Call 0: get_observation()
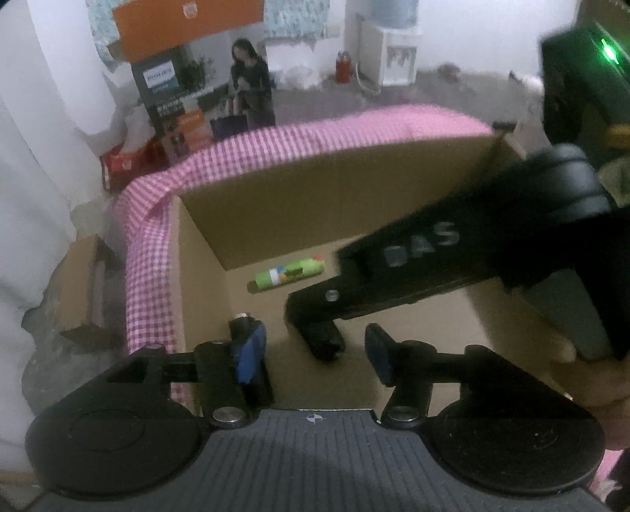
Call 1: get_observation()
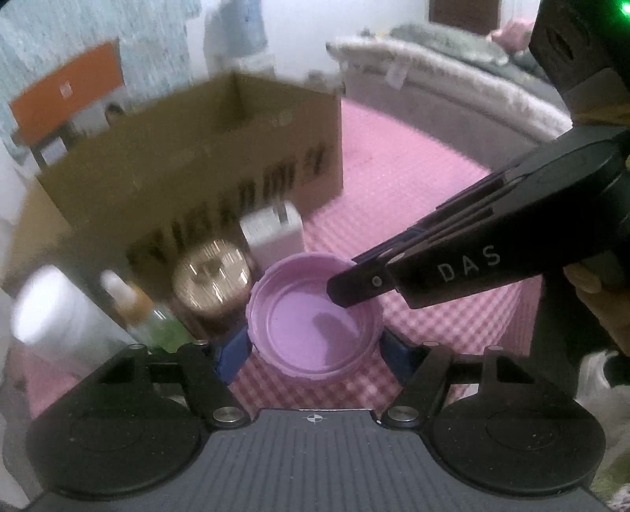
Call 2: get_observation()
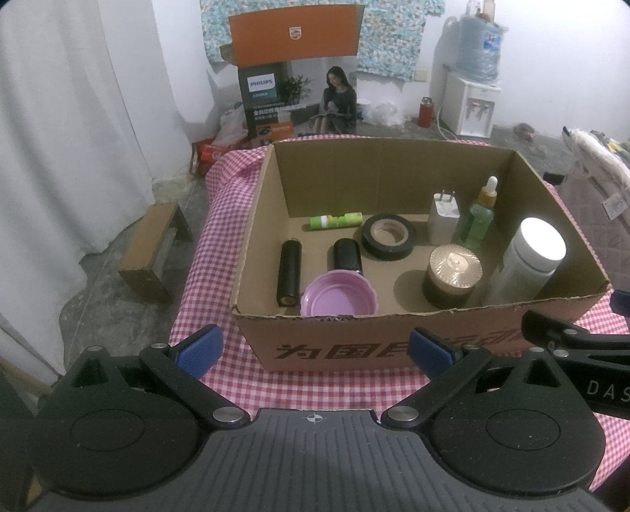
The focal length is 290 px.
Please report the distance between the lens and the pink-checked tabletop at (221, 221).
roughly 35.8 cm

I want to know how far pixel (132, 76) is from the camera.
roughly 87.2 cm

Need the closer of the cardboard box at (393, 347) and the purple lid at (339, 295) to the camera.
the cardboard box

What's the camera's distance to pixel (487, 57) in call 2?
roughly 106.6 cm

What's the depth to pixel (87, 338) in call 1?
roughly 13.1 cm

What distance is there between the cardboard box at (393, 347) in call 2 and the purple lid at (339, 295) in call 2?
roughly 8.5 cm

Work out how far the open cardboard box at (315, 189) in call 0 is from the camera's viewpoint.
roughly 21.2 cm

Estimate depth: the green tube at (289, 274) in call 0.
roughly 25.2 cm

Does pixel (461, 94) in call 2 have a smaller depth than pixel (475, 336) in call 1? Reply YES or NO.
NO

